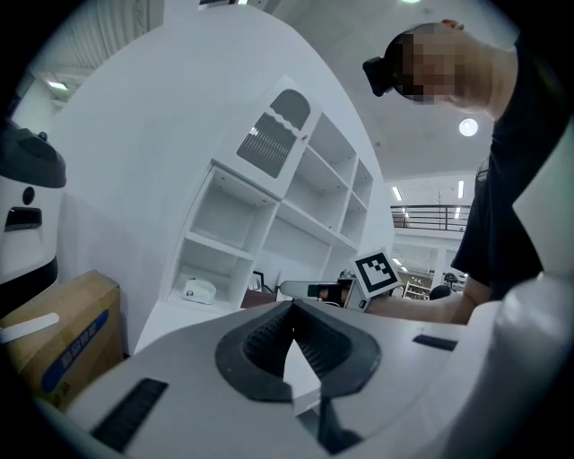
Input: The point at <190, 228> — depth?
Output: 41.4 cm from the camera.
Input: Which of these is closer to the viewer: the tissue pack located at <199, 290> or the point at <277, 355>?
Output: The point at <277, 355> is closest.
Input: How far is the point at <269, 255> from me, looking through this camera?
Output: About 80.5 cm from the camera.
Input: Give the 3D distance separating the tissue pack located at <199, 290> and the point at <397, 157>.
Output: 620.6 cm
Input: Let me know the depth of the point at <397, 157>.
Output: It's about 379.3 cm away.
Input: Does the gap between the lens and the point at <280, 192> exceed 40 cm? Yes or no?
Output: Yes.
